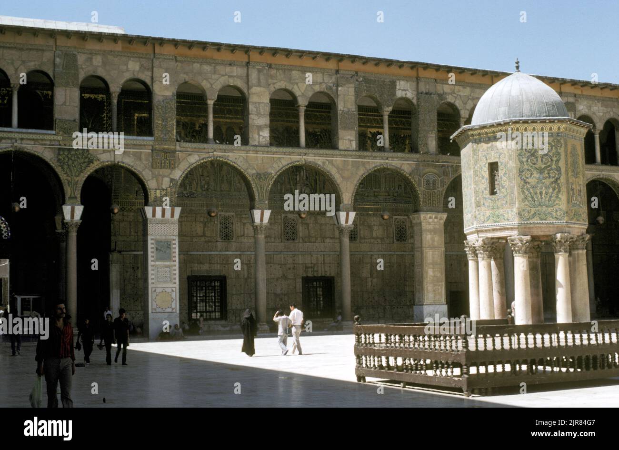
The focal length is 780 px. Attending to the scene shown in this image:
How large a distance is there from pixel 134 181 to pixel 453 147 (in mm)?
12418

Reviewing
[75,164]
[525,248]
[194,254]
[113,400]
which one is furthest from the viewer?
[194,254]

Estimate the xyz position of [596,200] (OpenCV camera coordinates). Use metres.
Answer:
(12.17, -1.05, 33.25)

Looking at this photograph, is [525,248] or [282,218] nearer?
[525,248]

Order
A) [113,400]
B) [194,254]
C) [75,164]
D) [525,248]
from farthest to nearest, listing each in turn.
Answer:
[194,254]
[75,164]
[525,248]
[113,400]

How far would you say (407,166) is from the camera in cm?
2748

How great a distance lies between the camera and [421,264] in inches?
1073

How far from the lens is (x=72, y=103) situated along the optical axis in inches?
930

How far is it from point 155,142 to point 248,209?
568 cm

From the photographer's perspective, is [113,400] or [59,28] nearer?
[113,400]

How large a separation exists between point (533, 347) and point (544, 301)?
23.3 m

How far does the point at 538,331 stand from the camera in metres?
11.1

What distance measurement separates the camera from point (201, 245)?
28.9 meters

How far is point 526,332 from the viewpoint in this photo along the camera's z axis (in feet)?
35.9

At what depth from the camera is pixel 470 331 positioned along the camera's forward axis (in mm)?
11320

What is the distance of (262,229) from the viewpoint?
84.8 feet

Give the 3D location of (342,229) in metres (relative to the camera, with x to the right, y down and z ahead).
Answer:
(1.13, 0.15, 26.83)

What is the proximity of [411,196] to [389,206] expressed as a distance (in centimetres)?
301

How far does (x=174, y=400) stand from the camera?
10.2 m

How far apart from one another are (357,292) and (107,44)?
13410 millimetres

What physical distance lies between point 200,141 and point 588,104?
1495 centimetres

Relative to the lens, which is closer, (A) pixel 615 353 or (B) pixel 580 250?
(A) pixel 615 353

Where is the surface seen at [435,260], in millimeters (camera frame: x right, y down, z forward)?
(4405, 1249, 27406)
